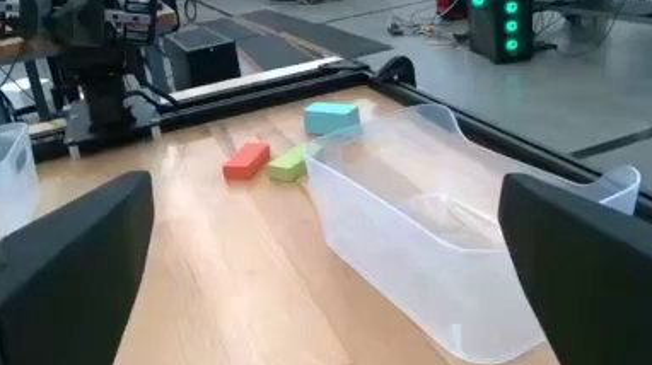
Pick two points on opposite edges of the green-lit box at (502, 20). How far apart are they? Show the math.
Physical size ≈ 42.5 cm
Endpoints: (468, 20), (531, 20)
Apparent size = 531 - 468 = 63 px
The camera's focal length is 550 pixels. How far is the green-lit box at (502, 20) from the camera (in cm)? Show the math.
Distance from the camera = focal length * physical size / apparent size = 550 * 42.5 / 63 = 371.0 cm
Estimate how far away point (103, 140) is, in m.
0.701
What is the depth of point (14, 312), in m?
0.064
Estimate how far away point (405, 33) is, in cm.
454.0
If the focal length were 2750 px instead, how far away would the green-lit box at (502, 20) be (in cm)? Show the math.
Distance from the camera = focal length * physical size / apparent size = 2750 * 42.5 / 63 = 1855.2 cm
